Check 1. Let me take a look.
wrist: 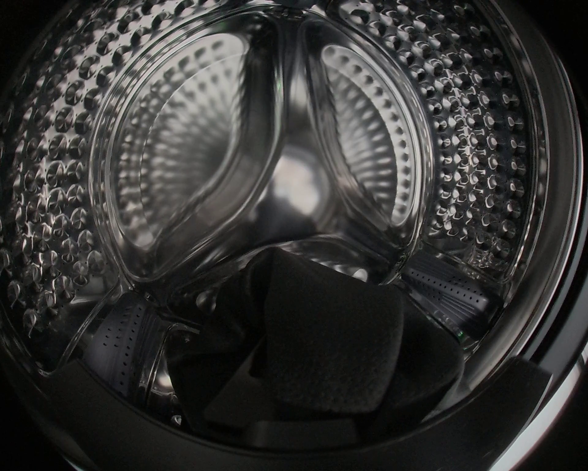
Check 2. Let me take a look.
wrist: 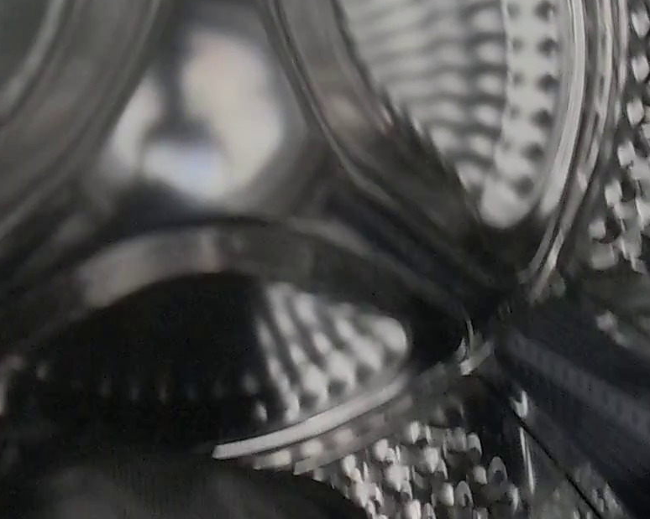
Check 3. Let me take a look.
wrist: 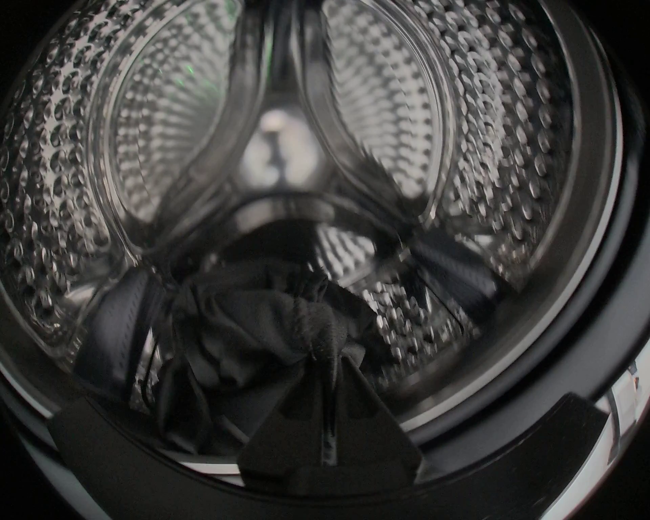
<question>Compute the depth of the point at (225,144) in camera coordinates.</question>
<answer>0.131 m</answer>
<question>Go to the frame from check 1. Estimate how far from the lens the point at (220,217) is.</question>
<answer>0.144 m</answer>
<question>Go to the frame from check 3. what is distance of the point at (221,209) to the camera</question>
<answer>0.171 m</answer>
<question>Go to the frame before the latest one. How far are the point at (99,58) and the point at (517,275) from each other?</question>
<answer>0.273 m</answer>
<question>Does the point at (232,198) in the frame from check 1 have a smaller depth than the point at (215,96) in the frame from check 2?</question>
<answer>yes</answer>
